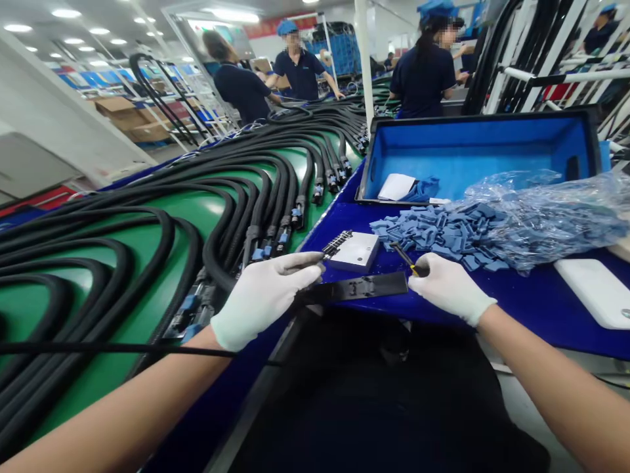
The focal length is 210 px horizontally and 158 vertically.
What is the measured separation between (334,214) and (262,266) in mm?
394

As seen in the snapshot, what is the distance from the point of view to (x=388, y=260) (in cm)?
44.6

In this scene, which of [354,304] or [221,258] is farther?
[221,258]

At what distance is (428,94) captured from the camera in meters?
1.374

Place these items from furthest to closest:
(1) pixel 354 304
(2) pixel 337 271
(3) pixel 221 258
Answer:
(3) pixel 221 258, (2) pixel 337 271, (1) pixel 354 304

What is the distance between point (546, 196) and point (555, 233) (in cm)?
13.7

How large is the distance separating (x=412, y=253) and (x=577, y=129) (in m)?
0.699

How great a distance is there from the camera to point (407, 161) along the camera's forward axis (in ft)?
2.372

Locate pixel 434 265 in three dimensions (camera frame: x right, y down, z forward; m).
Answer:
(0.188, 0.061, 0.291)

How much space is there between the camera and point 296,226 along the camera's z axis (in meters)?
0.678

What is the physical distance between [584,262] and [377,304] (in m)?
0.392

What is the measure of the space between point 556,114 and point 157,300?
1305 millimetres

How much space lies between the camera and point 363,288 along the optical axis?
261mm

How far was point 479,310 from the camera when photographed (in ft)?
0.735

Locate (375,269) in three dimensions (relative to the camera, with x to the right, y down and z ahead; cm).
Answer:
(13.3, 9.7, 43.5)

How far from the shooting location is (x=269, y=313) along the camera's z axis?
0.250 metres

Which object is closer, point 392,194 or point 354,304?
point 354,304

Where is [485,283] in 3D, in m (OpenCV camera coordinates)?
(0.327, 0.121, 0.334)

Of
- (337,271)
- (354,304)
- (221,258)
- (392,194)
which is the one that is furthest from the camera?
(392,194)

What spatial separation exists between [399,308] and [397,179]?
1.963 feet

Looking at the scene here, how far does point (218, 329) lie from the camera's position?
24.7 centimetres

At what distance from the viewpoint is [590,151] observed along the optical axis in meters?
0.392

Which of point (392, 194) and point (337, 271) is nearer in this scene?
point (337, 271)
